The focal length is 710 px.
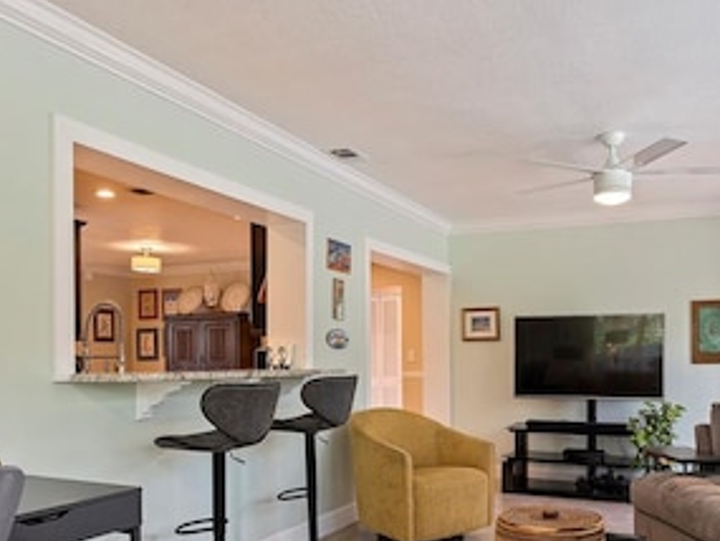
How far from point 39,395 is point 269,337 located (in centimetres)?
196

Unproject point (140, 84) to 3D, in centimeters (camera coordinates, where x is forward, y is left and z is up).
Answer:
(330, 96, 79)

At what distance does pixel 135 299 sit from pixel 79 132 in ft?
23.8

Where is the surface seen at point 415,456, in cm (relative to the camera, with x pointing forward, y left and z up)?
(477, -39, -130)

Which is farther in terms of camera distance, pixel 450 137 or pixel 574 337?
pixel 574 337

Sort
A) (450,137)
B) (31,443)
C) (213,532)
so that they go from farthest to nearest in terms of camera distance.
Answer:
(450,137) > (213,532) > (31,443)

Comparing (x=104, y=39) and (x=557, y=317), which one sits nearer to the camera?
(x=104, y=39)

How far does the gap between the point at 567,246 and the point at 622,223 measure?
51cm

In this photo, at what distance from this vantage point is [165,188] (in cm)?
363

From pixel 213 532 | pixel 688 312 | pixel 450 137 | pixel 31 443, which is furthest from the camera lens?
pixel 688 312

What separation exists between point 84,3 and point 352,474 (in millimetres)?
3311

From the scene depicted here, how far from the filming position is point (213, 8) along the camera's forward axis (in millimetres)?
2782

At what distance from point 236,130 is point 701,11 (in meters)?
2.25

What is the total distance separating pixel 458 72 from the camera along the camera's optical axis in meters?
3.31

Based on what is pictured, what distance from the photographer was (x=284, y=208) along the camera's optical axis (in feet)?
14.0

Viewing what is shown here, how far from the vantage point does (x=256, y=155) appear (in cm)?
407

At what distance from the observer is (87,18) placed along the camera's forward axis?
9.54ft

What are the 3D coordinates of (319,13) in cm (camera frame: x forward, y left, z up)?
(280, 14, 94)

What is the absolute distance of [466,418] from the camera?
263 inches

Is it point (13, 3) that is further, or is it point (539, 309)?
point (539, 309)

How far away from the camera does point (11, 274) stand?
264 centimetres

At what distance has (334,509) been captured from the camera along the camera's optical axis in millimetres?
4689

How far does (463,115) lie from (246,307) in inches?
182
